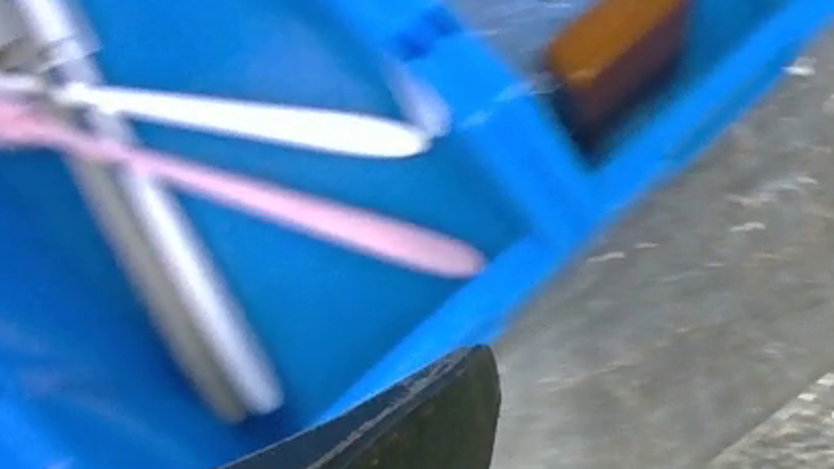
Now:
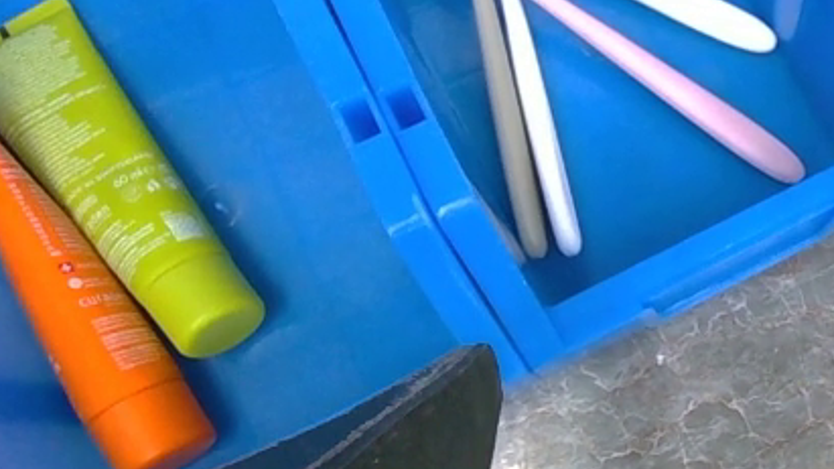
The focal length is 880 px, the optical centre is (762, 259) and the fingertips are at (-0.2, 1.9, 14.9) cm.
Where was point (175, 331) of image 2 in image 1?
out of view
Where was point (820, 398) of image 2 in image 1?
[555, 468]
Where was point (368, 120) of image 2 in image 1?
out of view
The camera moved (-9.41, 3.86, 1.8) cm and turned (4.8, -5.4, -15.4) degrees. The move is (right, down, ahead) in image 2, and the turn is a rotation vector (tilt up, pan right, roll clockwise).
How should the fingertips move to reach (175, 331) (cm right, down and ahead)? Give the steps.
Same point in image 1: out of view, so can't triangulate
Depth: about 27.6 cm
Right of the camera: about -18.6 cm
Down from the camera: about 2.3 cm
Offset = (right, down, depth) - fingertips = (-18.6, 2.3, 27.6) - (-0.2, 1.9, 14.9) = (-18.4, 0.4, 12.7) cm
Between the fingers? no
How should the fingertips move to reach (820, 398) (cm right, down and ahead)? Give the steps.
Same point in image 1: (555, 468)
Lens distortion: small
With the camera's turn undone = (555, 468) rotated by (-4.8, 5.4, 15.4) degrees = (579, 489)
Disparity in x = 579 - 820 = -241 px
Pixels from centre = 579 - 762 = -183 px
Depth = (focal length * move right - pixels from centre * move ahead) / disparity = (880 * (-9.41) - (-183) * 1.8) / (-241) = (-8280.8 - (-329.4)) / (-241) = -7951.4 / (-241) = 33.0 cm
Right of the camera = (x - centre x) * depth / focal length = (820 - 762) * 33.0 / 880 = 2.2 cm
Down from the camera = (y - centre y) * depth / focal length = (398 - 259) * 33.0 / 880 = 5.2 cm
Offset = (right, down, depth) - fingertips = (2.2, 5.2, 33.0) - (-0.2, 1.9, 14.9) = (2.4, 3.3, 18.1) cm
Between the fingers? no
